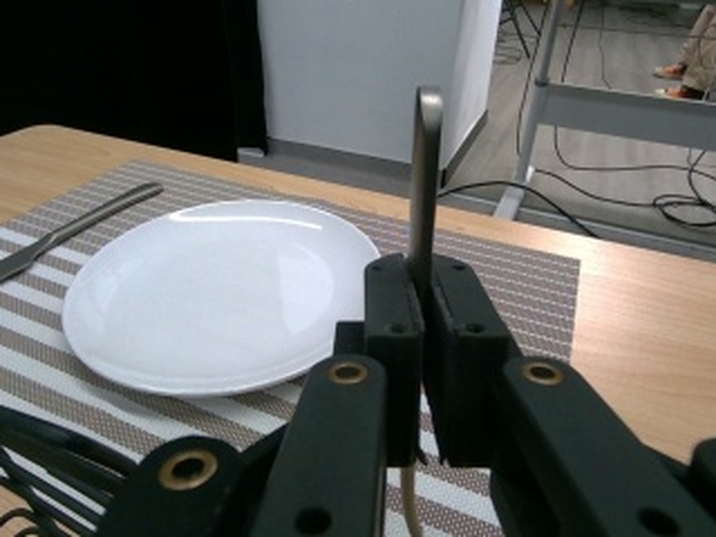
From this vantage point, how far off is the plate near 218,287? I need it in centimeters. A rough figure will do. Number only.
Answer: 34
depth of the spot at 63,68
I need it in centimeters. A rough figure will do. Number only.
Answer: 109
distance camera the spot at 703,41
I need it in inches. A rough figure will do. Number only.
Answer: 107
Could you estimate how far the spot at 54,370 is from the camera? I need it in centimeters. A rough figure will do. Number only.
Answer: 28
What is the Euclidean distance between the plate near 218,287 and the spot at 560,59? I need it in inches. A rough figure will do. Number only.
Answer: 138
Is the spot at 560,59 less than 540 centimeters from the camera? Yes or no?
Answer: yes
